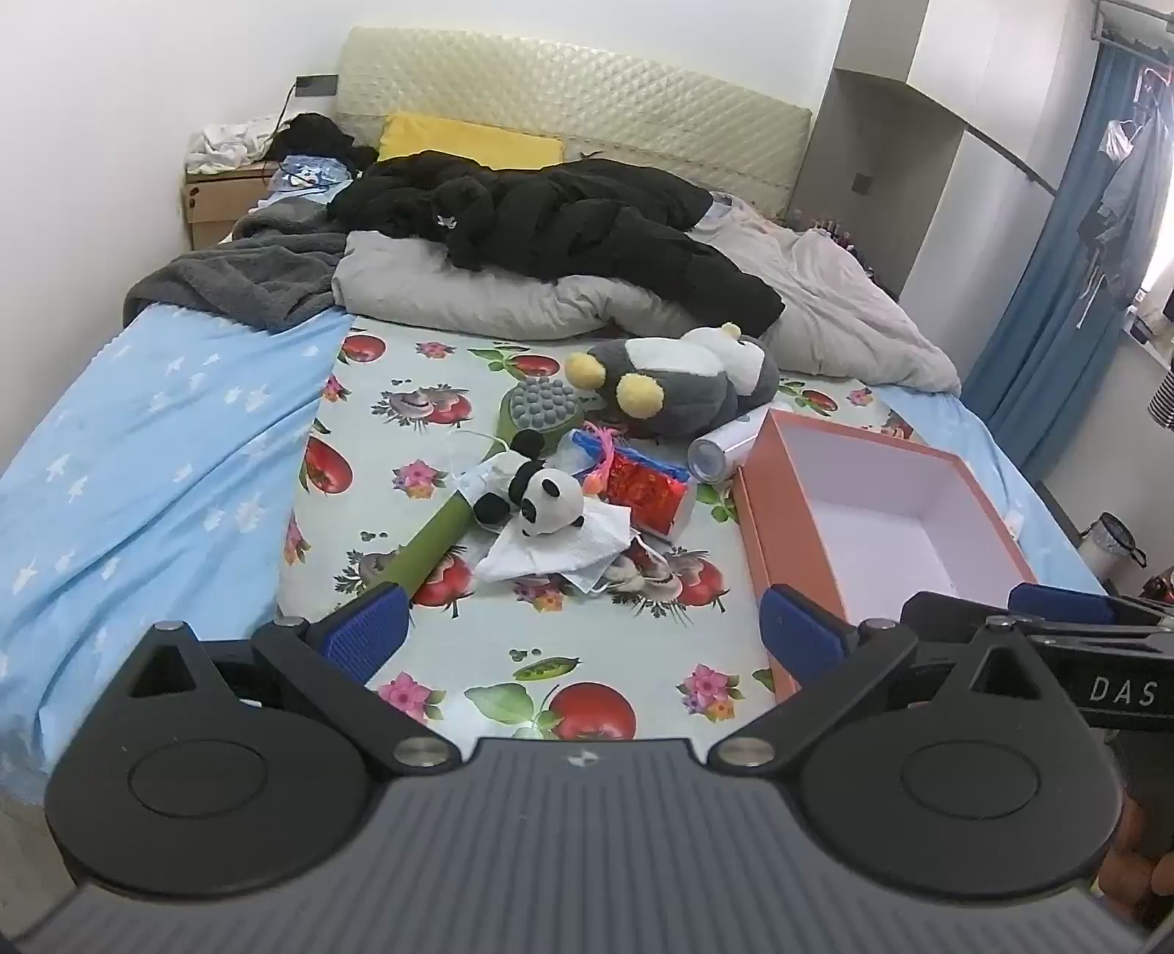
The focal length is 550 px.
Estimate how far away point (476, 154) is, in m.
1.599
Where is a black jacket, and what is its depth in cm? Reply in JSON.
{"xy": [588, 216], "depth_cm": 85.4}
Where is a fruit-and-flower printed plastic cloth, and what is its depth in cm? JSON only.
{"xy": [654, 657], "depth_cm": 45.8}
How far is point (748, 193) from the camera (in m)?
1.974
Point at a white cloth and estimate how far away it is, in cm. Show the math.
Pixel: (572, 551)
Opposite edges: (499, 535), (625, 548)
Apparent span = sqrt((625 - 499)^2 + (548 - 535)^2) = 127 px
True span ≈ 11.6 cm
Depth = focal length * true span / apparent span = 550 * 11.6 / 127 = 50.2 cm
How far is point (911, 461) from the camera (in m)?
0.634
